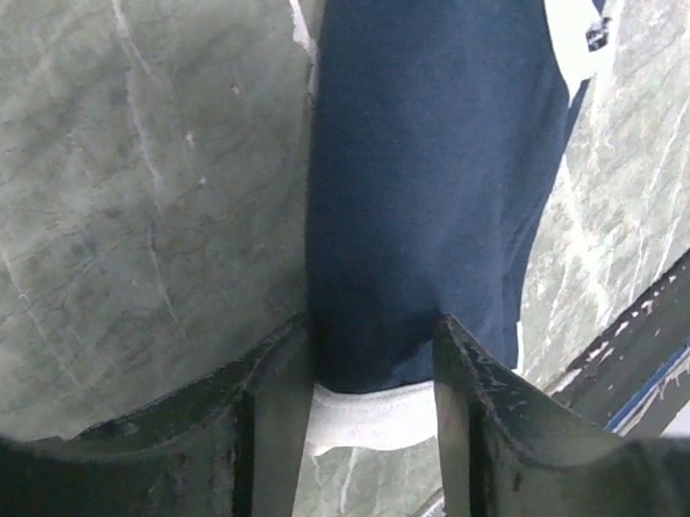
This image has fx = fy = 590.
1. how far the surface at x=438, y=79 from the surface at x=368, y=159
~25 millimetres
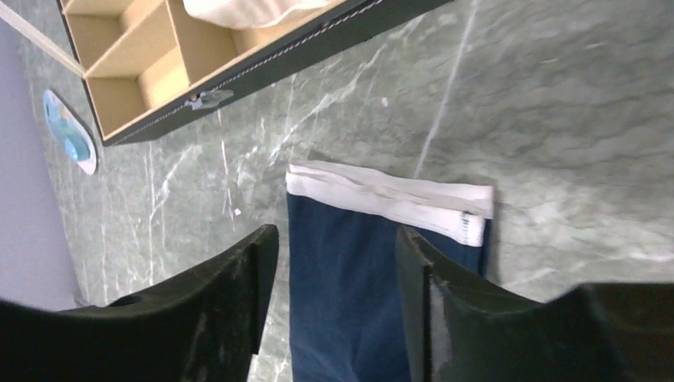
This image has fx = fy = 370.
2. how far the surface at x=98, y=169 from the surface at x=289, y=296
~358 millimetres
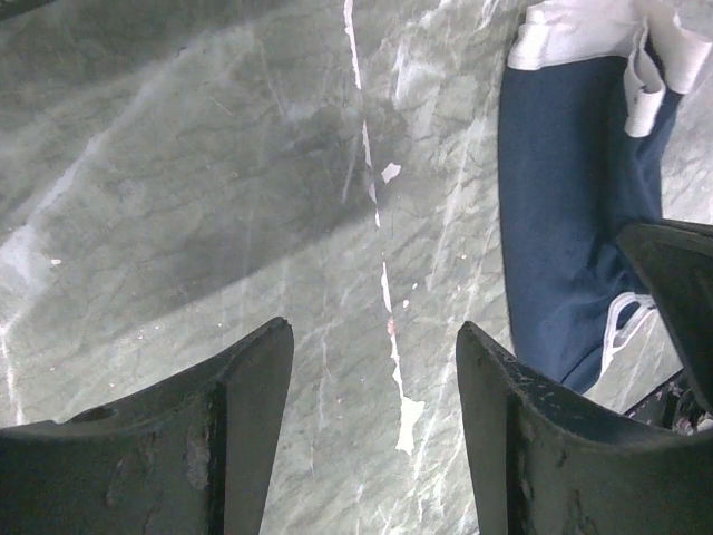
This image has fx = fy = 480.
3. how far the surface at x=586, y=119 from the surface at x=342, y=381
~166 millimetres
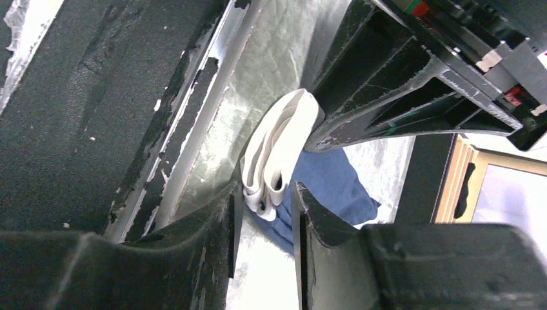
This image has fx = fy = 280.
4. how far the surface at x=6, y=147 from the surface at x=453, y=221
~611 millimetres
